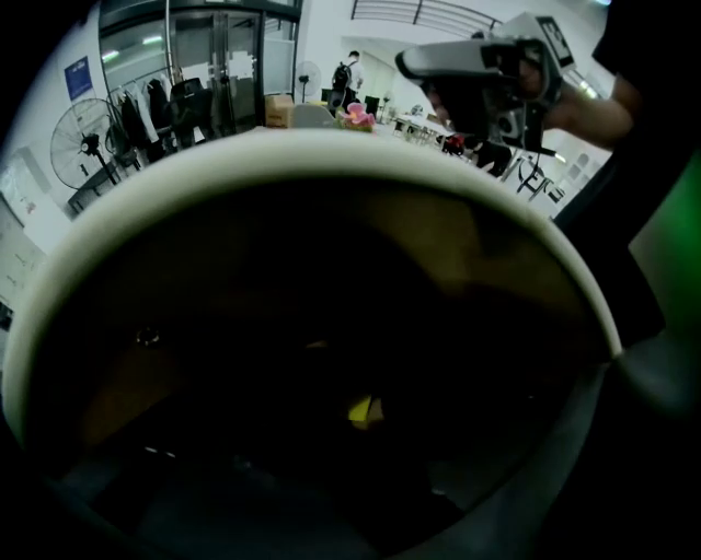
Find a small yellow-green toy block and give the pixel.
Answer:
(365, 411)

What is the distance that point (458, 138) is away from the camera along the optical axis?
225.4 cm
